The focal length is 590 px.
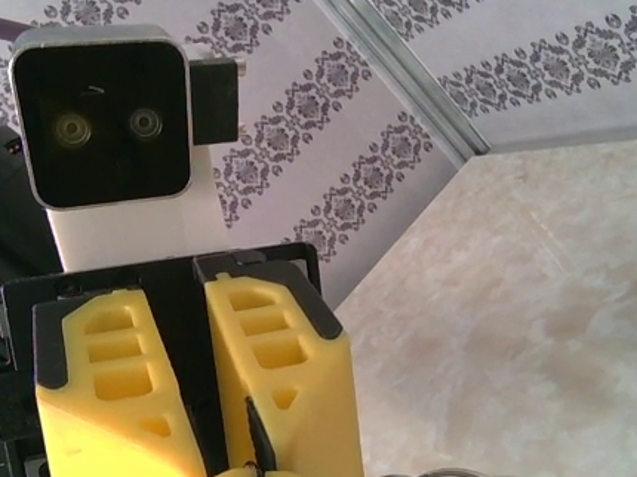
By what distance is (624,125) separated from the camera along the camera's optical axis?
0.623 metres

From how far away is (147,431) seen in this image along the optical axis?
9.5cm

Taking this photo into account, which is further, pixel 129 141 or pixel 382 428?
pixel 382 428

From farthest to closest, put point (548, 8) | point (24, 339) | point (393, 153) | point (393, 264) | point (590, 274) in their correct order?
point (393, 153) > point (393, 264) > point (548, 8) > point (590, 274) > point (24, 339)

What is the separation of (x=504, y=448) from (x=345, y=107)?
525 mm

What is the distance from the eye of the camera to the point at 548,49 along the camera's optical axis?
0.621 m

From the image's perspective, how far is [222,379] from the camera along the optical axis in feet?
0.455

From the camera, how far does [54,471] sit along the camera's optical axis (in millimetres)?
99

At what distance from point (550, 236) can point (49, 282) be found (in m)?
0.489

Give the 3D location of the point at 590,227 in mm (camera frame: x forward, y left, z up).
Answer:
(518, -229, 8)

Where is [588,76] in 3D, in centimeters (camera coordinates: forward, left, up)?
(60.8, -26.2, 15.7)

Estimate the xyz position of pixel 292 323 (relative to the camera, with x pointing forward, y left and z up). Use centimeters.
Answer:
(12.9, 0.6, -1.9)

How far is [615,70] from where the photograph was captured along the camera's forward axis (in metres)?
0.579

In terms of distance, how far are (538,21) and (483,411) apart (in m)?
0.385

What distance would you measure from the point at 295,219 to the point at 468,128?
269mm

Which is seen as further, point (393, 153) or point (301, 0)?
point (393, 153)

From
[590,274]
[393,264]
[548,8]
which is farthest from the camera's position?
[393,264]

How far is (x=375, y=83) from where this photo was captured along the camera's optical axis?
81.7cm

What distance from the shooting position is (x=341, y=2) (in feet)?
2.541

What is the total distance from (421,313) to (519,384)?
0.180 meters

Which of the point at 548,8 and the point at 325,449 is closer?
the point at 325,449

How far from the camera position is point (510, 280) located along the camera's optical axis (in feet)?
1.770

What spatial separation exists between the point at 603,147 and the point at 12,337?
0.583 m
